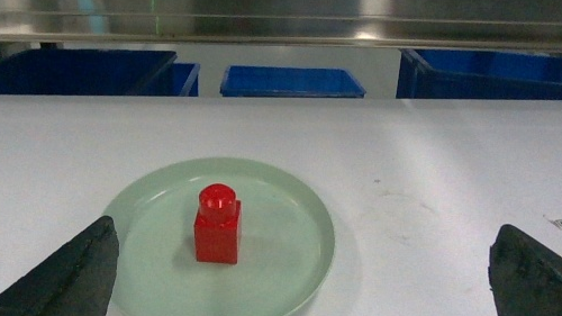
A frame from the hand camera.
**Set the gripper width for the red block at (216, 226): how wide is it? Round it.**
3 cm

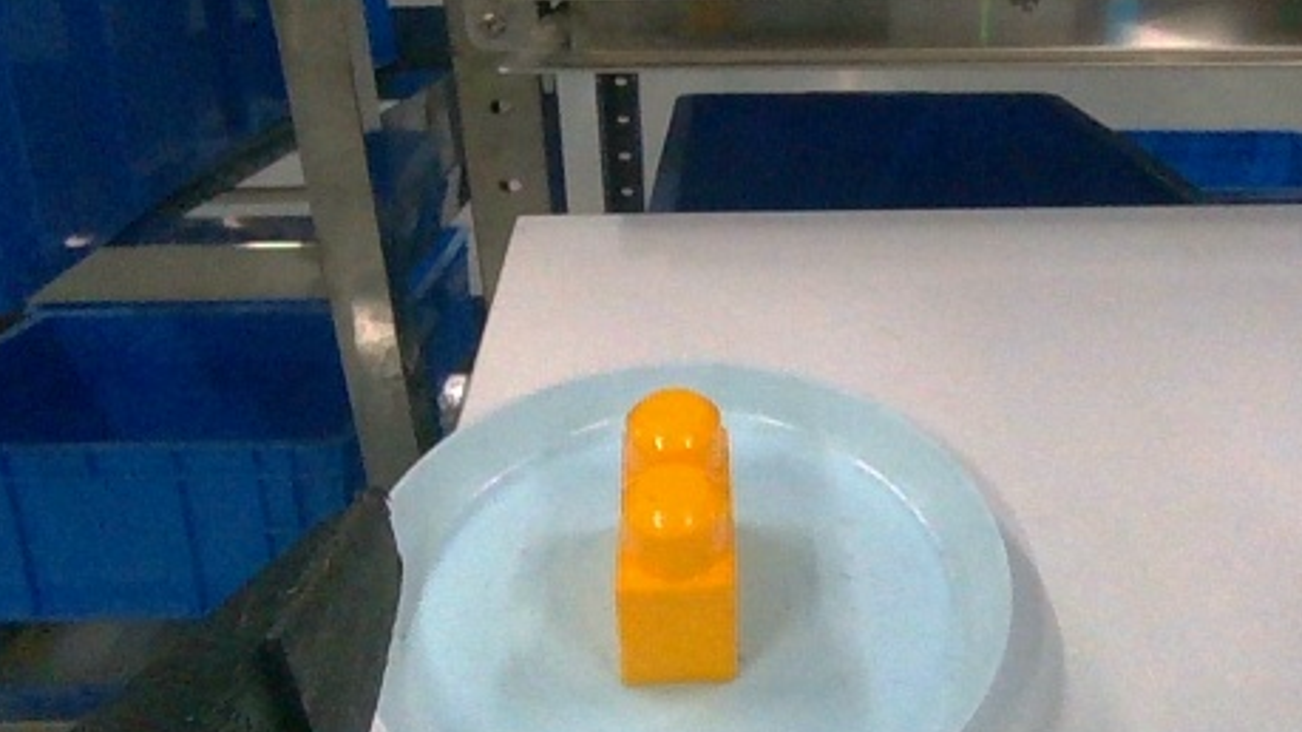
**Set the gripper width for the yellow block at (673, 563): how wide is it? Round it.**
3 cm

